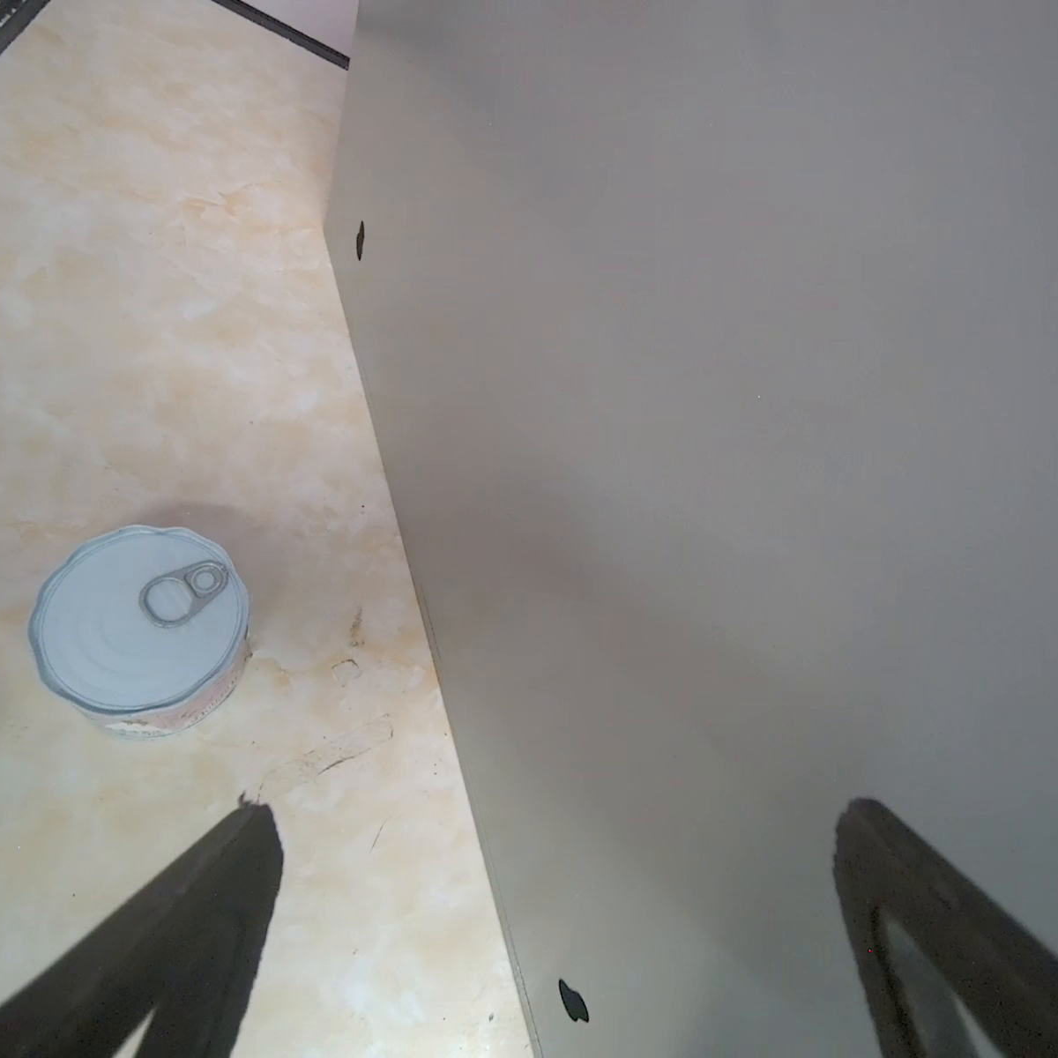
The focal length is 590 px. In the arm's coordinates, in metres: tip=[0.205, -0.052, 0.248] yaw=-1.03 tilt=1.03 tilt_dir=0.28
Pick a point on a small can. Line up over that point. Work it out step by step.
Small can: pixel (139, 619)
Where the gripper would land: (347, 854)
Offset right in the image ≈ -0.101 m
Offset up in the image ≈ 0.078 m
Image right, in the arm's axes = (cos(yaw), sin(yaw)) = (cos(-1.03), sin(-1.03)) = (0.515, -0.857)
Image up, in the arm's axes = (-sin(yaw), cos(yaw)) = (0.857, 0.515)
Move = offset right · image right + offset up · image up = -0.101 · (0.515, -0.857) + 0.078 · (0.857, 0.515) = (0.015, 0.127) m
Target = tip + move = (0.205, -0.052) + (0.015, 0.127) = (0.220, 0.075) m
Distance to move = √(0.015² + 0.127²) = 0.128 m
Lined up already (within 0.02 m)? 0.128 ≥ 0.02, so no
